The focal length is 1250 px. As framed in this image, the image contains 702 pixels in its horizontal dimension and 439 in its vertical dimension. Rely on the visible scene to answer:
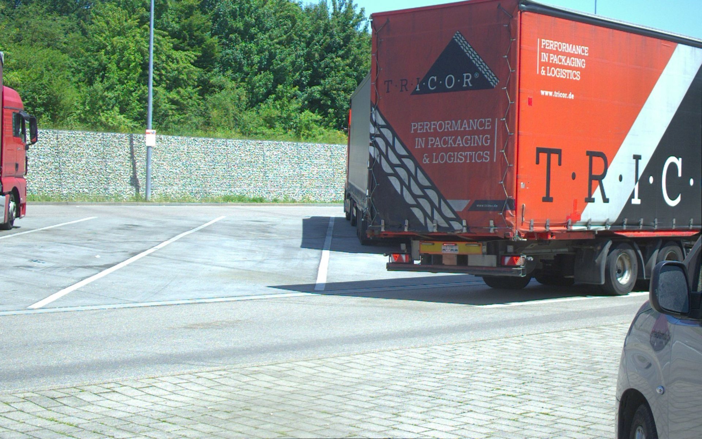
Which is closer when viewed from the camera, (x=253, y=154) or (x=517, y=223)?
(x=517, y=223)

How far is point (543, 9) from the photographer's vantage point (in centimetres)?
1653

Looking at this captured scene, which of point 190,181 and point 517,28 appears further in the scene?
point 190,181

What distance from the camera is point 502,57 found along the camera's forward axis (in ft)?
53.4

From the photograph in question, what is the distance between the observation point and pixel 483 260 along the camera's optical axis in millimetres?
16700

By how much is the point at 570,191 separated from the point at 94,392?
10.1 m

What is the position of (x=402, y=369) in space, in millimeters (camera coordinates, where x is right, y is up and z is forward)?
(419, -1192, 9758)

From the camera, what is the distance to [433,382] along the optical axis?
9.19 m

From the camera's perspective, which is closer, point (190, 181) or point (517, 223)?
point (517, 223)

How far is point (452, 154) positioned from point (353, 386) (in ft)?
26.8

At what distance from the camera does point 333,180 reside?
182 ft

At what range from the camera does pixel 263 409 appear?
780 cm

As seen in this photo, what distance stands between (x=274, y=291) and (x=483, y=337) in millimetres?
6424

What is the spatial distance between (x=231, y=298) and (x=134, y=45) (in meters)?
35.4

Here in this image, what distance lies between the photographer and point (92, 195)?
46.4 metres

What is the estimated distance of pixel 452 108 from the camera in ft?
55.0

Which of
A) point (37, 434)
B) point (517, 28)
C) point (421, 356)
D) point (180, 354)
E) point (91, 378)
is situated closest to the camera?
point (37, 434)

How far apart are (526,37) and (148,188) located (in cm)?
3360

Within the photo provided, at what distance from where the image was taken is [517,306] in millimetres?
16615

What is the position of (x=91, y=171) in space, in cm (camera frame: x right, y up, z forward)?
(-958, 162, 4667)

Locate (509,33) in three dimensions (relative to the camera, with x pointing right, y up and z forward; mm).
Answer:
(2076, 2329, 16170)

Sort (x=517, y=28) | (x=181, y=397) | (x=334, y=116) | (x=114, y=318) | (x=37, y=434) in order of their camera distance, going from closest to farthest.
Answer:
1. (x=37, y=434)
2. (x=181, y=397)
3. (x=114, y=318)
4. (x=517, y=28)
5. (x=334, y=116)

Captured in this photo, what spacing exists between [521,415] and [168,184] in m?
42.0
